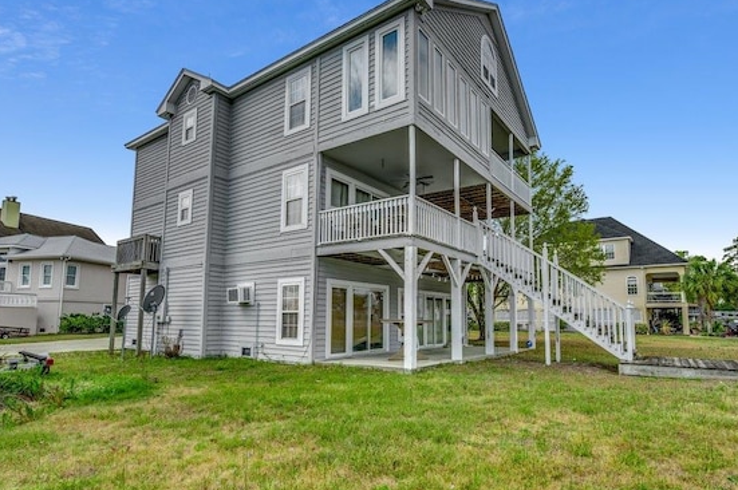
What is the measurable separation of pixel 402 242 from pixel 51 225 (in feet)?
127

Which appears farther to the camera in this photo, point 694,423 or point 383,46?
point 383,46

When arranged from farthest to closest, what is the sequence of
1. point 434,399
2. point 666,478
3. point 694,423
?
1. point 434,399
2. point 694,423
3. point 666,478

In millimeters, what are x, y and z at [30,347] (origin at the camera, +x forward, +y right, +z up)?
(16828, -13051, -3938)

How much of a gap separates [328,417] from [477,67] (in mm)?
12048

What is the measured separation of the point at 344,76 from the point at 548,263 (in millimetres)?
7211

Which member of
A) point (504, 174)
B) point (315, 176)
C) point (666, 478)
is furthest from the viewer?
point (504, 174)

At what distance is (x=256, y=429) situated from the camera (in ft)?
17.0

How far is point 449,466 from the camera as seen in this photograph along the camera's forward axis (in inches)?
151

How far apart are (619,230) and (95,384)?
3571 cm

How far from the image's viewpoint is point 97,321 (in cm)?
2532

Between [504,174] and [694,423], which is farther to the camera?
[504,174]

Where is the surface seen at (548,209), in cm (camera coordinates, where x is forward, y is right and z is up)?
(1956, 828, 165)

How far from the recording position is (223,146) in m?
13.9

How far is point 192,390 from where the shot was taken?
772 cm

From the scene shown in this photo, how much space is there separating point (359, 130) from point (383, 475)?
8.62 meters

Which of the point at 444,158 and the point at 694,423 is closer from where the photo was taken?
the point at 694,423

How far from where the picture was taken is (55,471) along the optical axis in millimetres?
3946

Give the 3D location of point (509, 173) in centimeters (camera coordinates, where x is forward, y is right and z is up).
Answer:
(1518, 502, 257)

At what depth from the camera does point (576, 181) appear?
65.2 ft

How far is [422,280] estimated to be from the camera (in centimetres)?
1464

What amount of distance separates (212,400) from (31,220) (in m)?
38.6

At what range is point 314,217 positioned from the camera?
37.5ft
